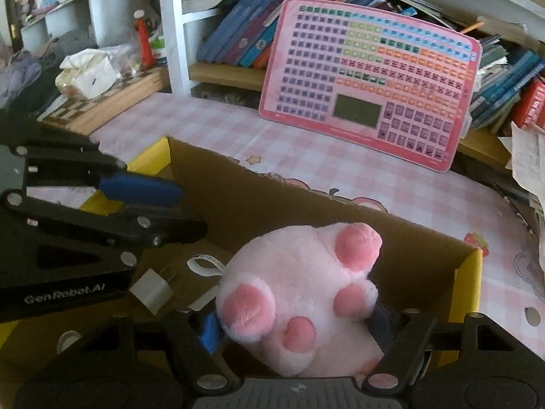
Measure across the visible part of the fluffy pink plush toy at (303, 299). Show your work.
Real size ≈ 6.7 cm
Edges: (215, 301), (378, 299)
Apparent size = √((378 − 215)² + (301 − 299)²) = 163 px
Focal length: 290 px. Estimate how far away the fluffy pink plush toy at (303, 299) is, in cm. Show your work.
Distance from the camera = focal length × real size / apparent size = 290 × 6.7 / 163 = 11.9 cm
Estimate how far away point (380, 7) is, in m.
0.352
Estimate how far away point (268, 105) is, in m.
0.448
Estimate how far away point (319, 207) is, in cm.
18.1
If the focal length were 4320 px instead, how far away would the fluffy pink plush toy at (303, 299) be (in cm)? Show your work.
Distance from the camera = focal length × real size / apparent size = 4320 × 6.7 / 163 = 177.6 cm
